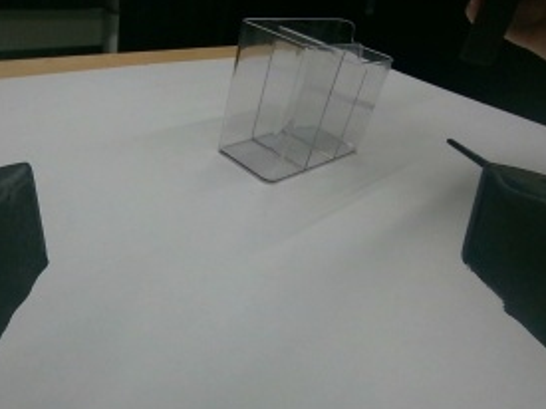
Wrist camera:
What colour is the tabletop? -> White, with a greyish look
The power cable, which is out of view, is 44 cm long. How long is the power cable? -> The power cable is 44 cm long.
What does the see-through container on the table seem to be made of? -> It seems to be made of clear plastic.
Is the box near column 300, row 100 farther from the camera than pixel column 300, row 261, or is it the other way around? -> The box near column 300, row 100
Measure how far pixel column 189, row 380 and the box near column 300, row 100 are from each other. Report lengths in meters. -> 0.195 m
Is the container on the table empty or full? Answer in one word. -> Empty
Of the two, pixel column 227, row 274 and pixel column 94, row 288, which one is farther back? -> Pixel column 227, row 274
